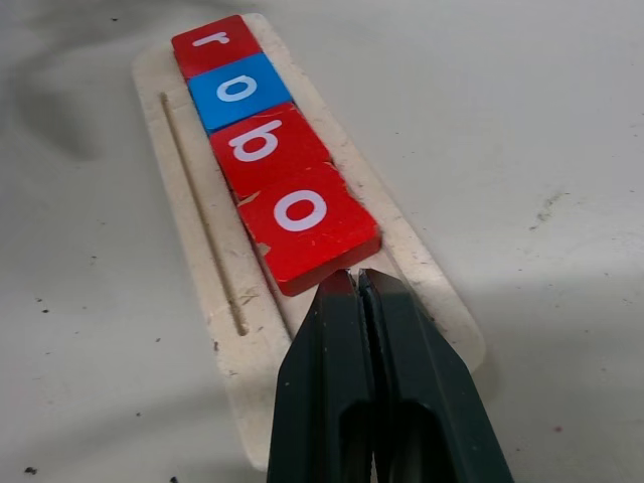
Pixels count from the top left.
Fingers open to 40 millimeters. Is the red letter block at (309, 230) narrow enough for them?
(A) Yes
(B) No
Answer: A
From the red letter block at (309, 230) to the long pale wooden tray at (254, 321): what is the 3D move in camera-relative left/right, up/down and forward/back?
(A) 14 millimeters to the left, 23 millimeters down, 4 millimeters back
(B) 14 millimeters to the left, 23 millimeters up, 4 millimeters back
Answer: A
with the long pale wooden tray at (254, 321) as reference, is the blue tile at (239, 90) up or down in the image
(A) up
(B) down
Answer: A
